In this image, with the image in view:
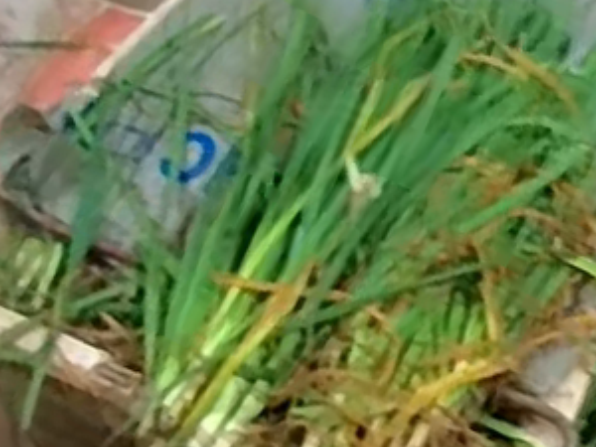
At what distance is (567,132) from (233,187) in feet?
0.855

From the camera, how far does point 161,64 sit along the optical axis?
3.185 feet

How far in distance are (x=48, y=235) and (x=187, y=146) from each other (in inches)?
5.08

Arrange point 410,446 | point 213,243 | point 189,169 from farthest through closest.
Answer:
point 189,169 → point 213,243 → point 410,446

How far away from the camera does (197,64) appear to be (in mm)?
957

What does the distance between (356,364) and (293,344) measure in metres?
0.043

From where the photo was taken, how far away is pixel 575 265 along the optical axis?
0.781m

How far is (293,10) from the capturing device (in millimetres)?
985

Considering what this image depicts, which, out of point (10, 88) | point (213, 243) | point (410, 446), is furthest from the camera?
point (10, 88)

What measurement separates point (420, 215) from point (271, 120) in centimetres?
16.5

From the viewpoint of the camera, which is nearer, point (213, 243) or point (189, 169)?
point (213, 243)

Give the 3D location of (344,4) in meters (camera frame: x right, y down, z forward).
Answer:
(0.041, -0.192, 0.986)

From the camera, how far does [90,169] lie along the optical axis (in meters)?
0.906

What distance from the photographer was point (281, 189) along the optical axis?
815mm

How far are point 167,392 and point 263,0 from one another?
1.399 feet

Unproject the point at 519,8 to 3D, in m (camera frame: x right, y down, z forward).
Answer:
(0.192, -0.186, 0.968)

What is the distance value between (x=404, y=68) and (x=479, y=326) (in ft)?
0.825

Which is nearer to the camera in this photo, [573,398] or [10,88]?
[573,398]

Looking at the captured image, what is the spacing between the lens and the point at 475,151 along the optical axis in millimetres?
817

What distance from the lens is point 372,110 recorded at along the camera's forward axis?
0.858 metres

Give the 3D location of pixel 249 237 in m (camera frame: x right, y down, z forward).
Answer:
(-0.034, 0.010, 0.786)

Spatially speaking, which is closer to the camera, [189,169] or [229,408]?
[229,408]

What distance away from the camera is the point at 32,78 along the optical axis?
5.329 feet
